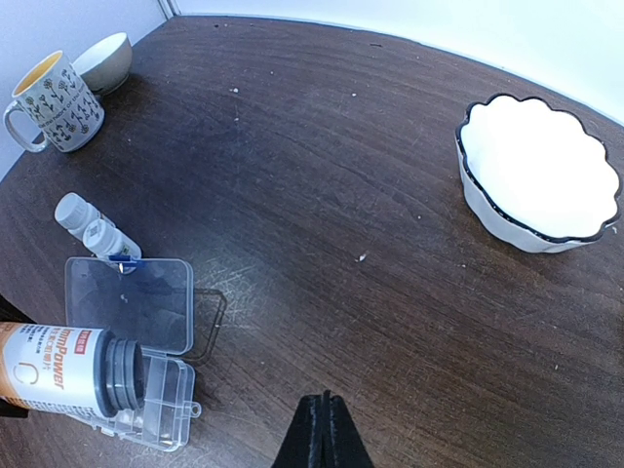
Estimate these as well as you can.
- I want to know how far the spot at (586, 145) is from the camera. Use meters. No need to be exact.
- It's about 0.20 meters away.
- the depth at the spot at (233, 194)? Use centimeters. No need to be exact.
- 28 centimeters, roughly.
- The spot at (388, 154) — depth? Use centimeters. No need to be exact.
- The camera is 27 centimeters from the spot at (388, 154).
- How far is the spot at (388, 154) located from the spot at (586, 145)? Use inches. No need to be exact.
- Around 7 inches.
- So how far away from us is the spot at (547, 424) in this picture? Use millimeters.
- 152 millimeters.
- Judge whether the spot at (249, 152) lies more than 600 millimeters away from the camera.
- No.
